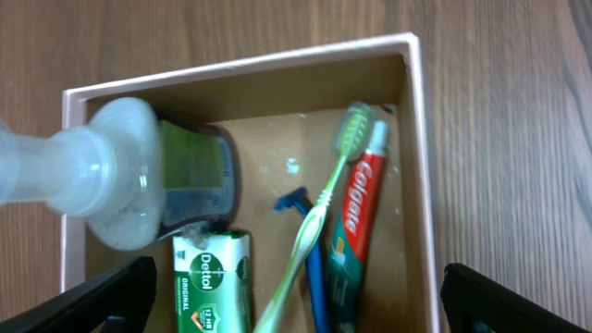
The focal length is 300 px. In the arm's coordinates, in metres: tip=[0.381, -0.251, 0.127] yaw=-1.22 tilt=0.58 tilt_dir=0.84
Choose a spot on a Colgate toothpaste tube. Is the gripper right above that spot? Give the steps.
Colgate toothpaste tube: at (346, 262)
Going straight down, the gripper lands at: (344, 225)
Offset right in the picture ≈ 0.001 m
Offset up in the picture ≈ -0.025 m
Picture right, in the arm's axes = (cos(yaw), sin(yaw)) = (cos(-1.22), sin(-1.22)) = (0.344, -0.939)
Picture up, in the arm's axes = (-sin(yaw), cos(yaw)) = (0.939, 0.344)
Move = offset right × picture right + offset up × picture up = 0.001 × (0.344, -0.939) + (-0.025) × (0.939, 0.344) = (-0.023, -0.010) m
Target = tip + move = (0.381, -0.251) + (-0.023, -0.010) = (0.358, -0.261) m
Distance to move = √((-0.023)² + (-0.010)²) = 0.025 m
Lined up (within 0.02 m)? 0.025 ≥ 0.02, so no
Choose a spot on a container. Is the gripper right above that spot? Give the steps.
Container: at (276, 96)
Going straight down, the gripper lands at: (344, 225)
Offset right in the picture ≈ -0.038 m
Offset up in the picture ≈ 0.082 m
Picture right, in the arm's axes = (cos(yaw), sin(yaw)) = (cos(-1.22), sin(-1.22)) = (0.344, -0.939)
Picture up, in the arm's axes = (-sin(yaw), cos(yaw)) = (0.939, 0.344)
Move = offset right × picture right + offset up × picture up = -0.038 × (0.344, -0.939) + 0.082 × (0.939, 0.344) = (0.064, 0.064) m
Target = tip + move = (0.381, -0.251) + (0.064, 0.064) = (0.445, -0.187) m
Distance to move = √(0.064² + 0.064²) = 0.091 m
Lined up (within 0.02 m)? 0.091 ≥ 0.02, so no
